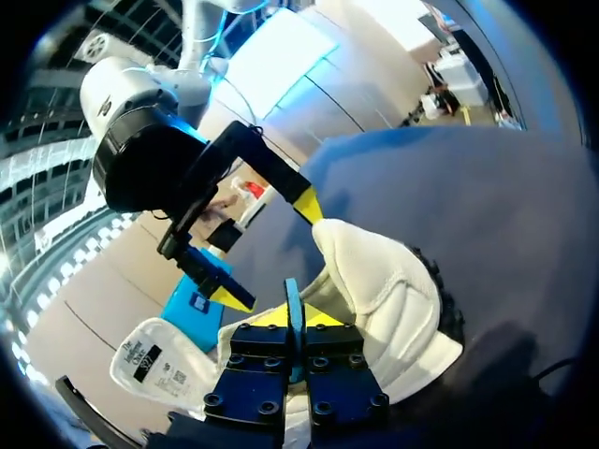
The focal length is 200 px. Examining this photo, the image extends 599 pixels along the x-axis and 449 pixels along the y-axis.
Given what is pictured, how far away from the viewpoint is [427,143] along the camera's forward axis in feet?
0.816

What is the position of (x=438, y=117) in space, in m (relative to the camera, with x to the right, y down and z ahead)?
(1.535, -1.221, 1.492)

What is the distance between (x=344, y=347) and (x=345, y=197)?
0.327 meters

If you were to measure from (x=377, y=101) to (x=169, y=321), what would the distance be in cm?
250.5

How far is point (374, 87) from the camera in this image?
1703 mm

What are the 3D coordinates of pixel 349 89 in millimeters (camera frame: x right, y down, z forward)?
(560, -1513, 1699)

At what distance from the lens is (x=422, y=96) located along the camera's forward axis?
1540mm

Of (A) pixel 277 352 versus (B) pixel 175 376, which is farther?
(B) pixel 175 376

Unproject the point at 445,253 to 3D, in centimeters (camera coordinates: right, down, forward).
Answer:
(13.4, 2.2, 14.2)

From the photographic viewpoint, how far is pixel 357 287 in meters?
0.078

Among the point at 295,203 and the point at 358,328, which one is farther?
the point at 295,203

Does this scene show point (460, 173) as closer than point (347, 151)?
Yes

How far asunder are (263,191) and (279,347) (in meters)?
1.867

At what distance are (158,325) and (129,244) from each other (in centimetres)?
251.3

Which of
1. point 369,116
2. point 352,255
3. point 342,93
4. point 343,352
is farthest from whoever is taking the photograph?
point 369,116

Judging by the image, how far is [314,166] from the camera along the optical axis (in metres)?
0.701

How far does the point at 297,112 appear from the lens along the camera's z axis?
72.26 inches

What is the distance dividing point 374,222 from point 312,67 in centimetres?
174.0

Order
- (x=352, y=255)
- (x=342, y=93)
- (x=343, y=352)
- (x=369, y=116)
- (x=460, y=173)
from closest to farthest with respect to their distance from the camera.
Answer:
(x=343, y=352) → (x=352, y=255) → (x=460, y=173) → (x=342, y=93) → (x=369, y=116)

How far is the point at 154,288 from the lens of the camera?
1.715 meters

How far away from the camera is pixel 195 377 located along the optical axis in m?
0.109

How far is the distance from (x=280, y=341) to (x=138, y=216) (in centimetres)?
297.1

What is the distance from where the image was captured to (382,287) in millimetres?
75
